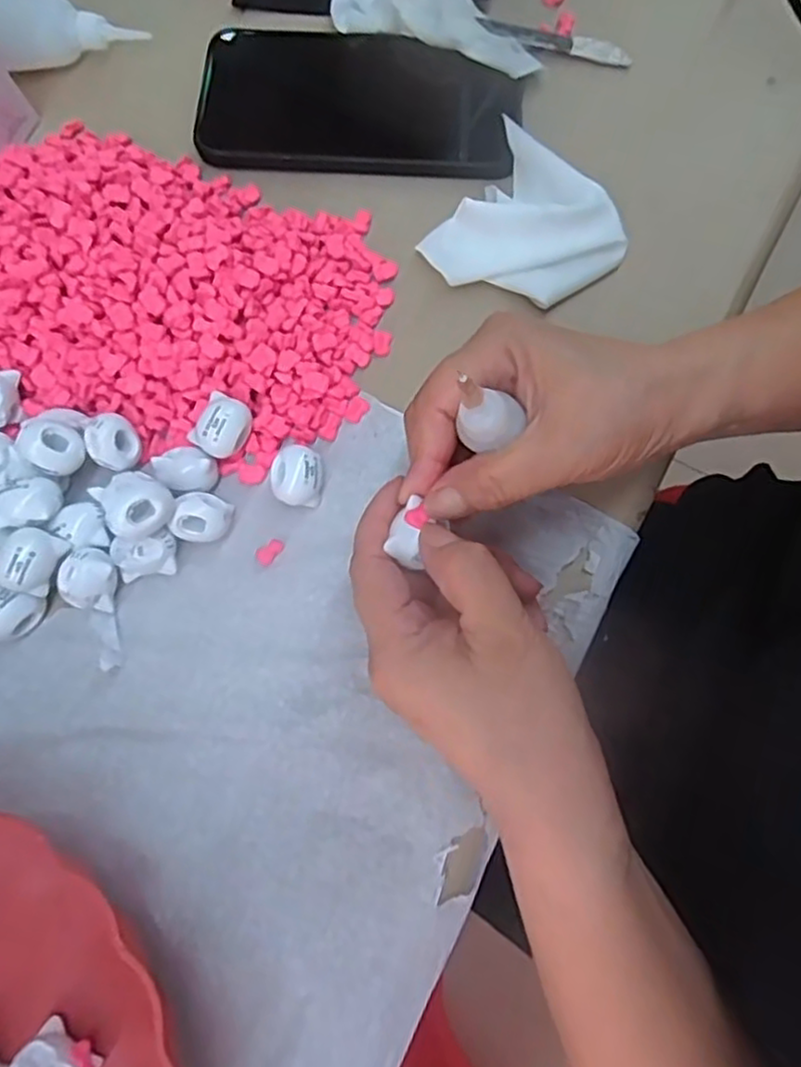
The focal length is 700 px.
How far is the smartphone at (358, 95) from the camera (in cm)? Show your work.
Edges: (198, 97), (521, 111)
True size parallel to the image plane ≈ 16.5 cm
Size in pixels = √((521 − 198)² + (111 − 97)²) = 323 px
Depth = focal length × true size / size in pixels = 700 × 16.5 / 323 = 35.8 cm
